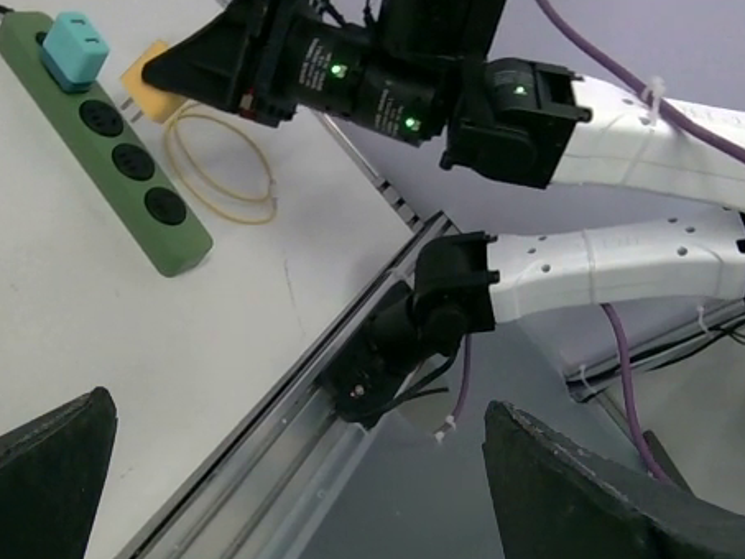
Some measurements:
With respect to the green power strip, the fingertips show up on the right side of the frame.
When the teal plug at (74, 50) and the yellow plug at (158, 104) are compared, the object farther from the robot's fingertips is the teal plug.
